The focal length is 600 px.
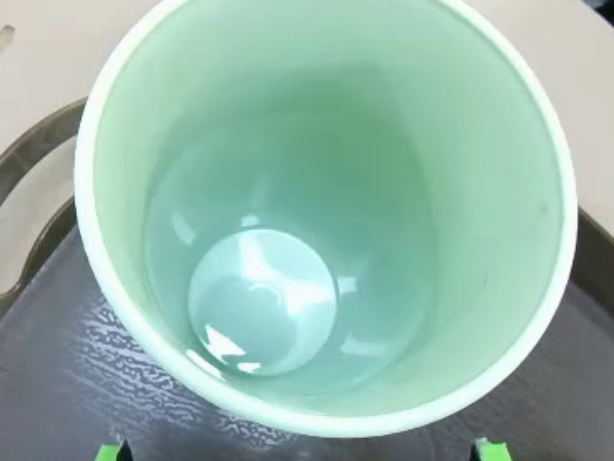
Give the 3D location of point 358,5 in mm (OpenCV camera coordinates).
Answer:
(11, -47, 119)

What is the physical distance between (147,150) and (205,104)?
0.065 ft

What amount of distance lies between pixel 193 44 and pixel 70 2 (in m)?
0.206

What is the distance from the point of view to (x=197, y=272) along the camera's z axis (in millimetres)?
224

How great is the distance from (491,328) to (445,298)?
1.29 inches

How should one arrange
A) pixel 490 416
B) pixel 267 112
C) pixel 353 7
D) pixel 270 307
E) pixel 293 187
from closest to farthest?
1. pixel 353 7
2. pixel 267 112
3. pixel 293 187
4. pixel 270 307
5. pixel 490 416

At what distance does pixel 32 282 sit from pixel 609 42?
34.1 centimetres

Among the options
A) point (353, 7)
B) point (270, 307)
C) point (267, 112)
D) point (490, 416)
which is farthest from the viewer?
point (490, 416)

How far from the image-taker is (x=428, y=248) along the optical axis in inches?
6.17

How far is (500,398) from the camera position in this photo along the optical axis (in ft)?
0.843

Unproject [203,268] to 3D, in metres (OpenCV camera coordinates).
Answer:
(-0.039, 0.014, 0.225)

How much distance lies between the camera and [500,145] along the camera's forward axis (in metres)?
0.120

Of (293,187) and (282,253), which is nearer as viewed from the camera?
(293,187)

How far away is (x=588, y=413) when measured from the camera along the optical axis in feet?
0.858

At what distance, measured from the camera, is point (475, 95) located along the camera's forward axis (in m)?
0.121

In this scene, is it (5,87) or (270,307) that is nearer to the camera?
(270,307)

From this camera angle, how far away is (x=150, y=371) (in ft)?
0.774

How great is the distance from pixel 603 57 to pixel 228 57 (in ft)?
0.921

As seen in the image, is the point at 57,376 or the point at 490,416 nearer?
the point at 57,376

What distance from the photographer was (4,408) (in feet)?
0.732

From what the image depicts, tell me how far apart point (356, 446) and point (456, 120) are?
160 mm

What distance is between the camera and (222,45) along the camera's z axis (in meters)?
0.122

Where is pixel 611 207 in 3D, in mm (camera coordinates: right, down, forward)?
(162, -15, 295)
